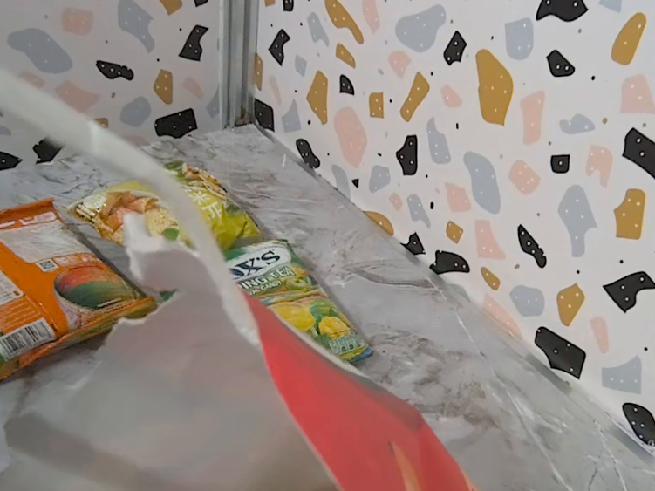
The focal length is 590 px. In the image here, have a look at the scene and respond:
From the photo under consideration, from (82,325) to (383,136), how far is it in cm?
36.3

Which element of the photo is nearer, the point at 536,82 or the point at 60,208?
the point at 536,82

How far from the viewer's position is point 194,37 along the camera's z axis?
786mm

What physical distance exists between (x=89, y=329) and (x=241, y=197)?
0.25 metres

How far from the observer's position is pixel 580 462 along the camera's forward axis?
0.45 m

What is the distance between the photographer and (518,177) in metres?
0.55

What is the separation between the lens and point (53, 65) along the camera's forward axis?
27.65 inches

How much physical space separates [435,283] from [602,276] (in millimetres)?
176

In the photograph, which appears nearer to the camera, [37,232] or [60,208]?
[37,232]

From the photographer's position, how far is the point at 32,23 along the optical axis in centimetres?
67.3

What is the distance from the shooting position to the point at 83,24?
702 millimetres

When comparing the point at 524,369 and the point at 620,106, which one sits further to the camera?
the point at 524,369

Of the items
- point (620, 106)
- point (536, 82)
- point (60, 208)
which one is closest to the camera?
point (620, 106)

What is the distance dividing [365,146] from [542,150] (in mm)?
229

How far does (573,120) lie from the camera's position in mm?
493

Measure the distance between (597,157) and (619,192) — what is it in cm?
3.3

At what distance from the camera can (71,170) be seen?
0.67m

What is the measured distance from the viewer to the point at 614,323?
1.635 feet

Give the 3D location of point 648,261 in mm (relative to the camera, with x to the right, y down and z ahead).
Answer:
(270, 12, 463)

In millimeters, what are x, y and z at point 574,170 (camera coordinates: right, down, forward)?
(217, -60, 501)

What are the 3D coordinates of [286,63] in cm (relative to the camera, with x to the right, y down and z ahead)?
(-4.4, -20.3, 77.1)

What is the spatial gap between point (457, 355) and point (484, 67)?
0.816ft

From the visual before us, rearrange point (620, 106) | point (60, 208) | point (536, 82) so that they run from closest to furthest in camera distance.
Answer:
point (620, 106), point (536, 82), point (60, 208)
